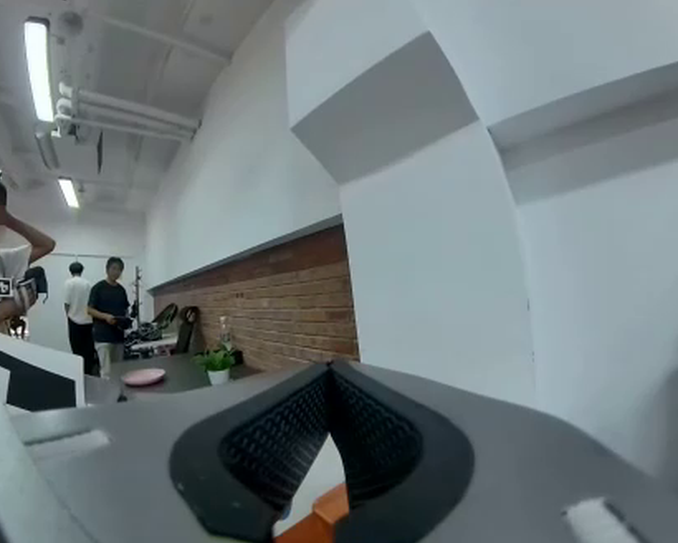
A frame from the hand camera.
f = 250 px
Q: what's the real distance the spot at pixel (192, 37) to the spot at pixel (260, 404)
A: 238.0 centimeters
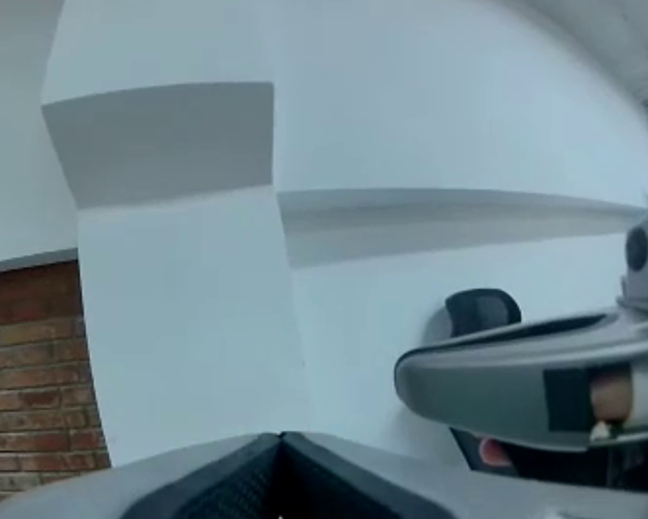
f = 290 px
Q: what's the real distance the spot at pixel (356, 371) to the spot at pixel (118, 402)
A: 60.4 centimeters
